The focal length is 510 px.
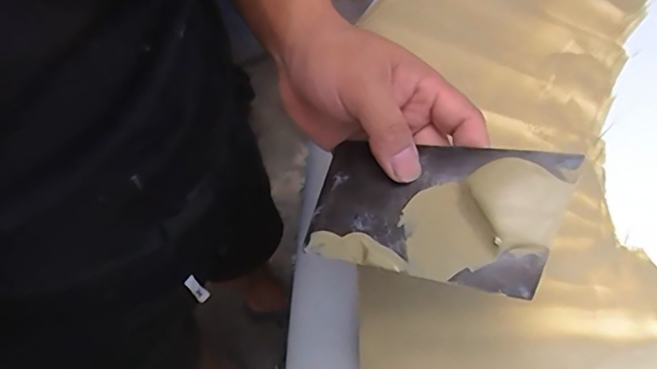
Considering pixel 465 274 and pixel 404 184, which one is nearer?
pixel 465 274

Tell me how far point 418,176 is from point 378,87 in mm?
53

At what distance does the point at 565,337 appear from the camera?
307 millimetres

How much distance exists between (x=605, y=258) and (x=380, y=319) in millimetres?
149

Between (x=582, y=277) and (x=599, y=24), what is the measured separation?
20.9cm

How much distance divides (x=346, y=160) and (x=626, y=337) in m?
0.191

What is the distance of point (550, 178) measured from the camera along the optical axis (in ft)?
0.798

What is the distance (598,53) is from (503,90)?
7.3 cm

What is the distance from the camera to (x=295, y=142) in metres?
1.397

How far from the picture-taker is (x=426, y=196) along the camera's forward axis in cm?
27.2

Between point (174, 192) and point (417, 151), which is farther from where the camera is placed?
point (174, 192)

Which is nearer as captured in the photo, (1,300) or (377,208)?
(377,208)

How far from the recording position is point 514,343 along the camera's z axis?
1.034 ft

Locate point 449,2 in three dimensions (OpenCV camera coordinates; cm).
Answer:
(11.7, -17.6, 49.8)

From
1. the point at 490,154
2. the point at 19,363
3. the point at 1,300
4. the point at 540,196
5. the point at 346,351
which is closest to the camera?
the point at 540,196

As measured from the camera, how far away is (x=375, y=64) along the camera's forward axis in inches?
10.61

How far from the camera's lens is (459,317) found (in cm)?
33.4

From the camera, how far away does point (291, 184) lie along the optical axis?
1.377 m

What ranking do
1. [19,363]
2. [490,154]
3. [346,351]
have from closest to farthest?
1. [490,154]
2. [346,351]
3. [19,363]

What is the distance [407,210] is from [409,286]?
3.98 inches

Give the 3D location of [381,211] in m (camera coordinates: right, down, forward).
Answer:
(0.029, 0.015, 0.281)

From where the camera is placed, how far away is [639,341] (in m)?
0.294

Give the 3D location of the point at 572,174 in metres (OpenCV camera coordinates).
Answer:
(0.115, -0.005, 0.241)
